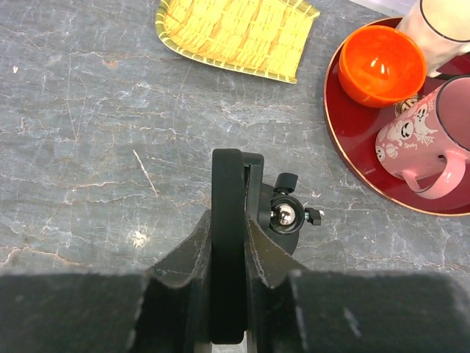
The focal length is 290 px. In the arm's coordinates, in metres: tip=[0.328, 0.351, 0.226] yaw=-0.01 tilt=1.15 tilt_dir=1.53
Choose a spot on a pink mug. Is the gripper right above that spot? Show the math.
Pink mug: pixel (424, 143)
Spot straight below the gripper: (230, 217)
Offset right in the picture ≈ 0.216 m
Offset up in the picture ≈ 0.096 m
Picture right, in the arm's axes = (cos(yaw), sin(yaw)) = (cos(-0.01), sin(-0.01)) = (1.000, -0.010)
Picture up, in the arm's axes = (-sin(yaw), cos(yaw)) = (0.010, 1.000)
Move = offset right × picture right + offset up × picture up = 0.216 × (1.000, -0.010) + 0.096 × (0.010, 1.000) = (0.217, 0.094) m
New position = tip + move = (0.328, 0.351) + (0.217, 0.094) = (0.545, 0.445) m
Length of the move = √(0.217² + 0.094²) = 0.236 m
Lined up (within 0.02 m)? 0.236 ≥ 0.02, so no
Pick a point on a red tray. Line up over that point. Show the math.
Red tray: pixel (355, 124)
Spot straight below the gripper: (230, 217)
Offset right in the picture ≈ 0.188 m
Offset up in the picture ≈ 0.160 m
Picture right, in the arm's axes = (cos(yaw), sin(yaw)) = (cos(-0.01), sin(-0.01)) = (1.000, -0.010)
Picture up, in the arm's axes = (-sin(yaw), cos(yaw)) = (0.010, 1.000)
Move = offset right × picture right + offset up × picture up = 0.188 × (1.000, -0.010) + 0.160 × (0.010, 1.000) = (0.190, 0.158) m
New position = tip + move = (0.328, 0.351) + (0.190, 0.158) = (0.518, 0.509) m
Length of the move = √(0.190² + 0.158²) = 0.247 m
Lined up before moving (within 0.02 m)? 0.247 ≥ 0.02, so no
